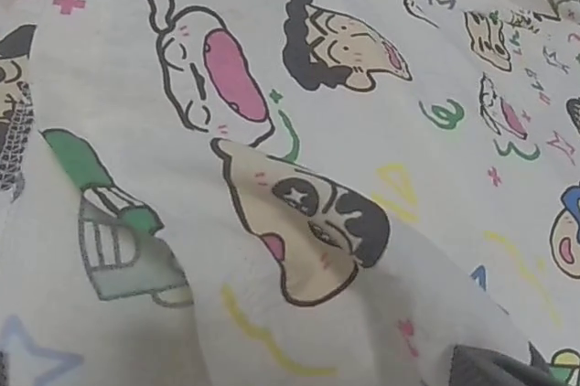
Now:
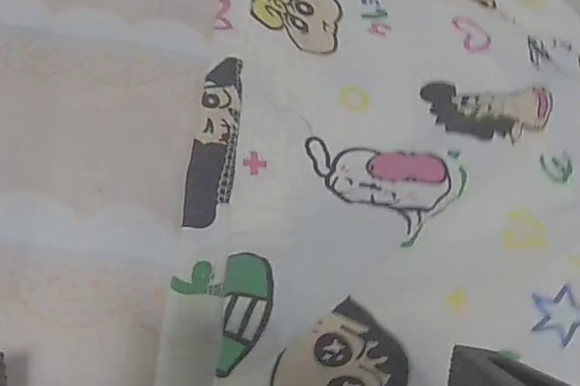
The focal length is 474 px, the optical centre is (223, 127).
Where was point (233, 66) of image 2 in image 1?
[28, 34]
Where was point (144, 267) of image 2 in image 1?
out of view
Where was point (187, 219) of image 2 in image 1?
out of view
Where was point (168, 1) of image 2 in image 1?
out of view
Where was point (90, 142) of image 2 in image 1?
out of view
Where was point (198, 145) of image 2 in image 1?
out of view
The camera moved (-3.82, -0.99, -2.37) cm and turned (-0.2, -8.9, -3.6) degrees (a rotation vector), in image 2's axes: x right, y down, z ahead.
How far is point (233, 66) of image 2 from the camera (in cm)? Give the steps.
In image 1: (28, 34)
Lens distortion: too large to triangulate
Estimated depth ≈ 17.1 cm
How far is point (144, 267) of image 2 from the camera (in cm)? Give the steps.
In image 1: out of view, so can't triangulate
Estimated depth ≈ 12.3 cm
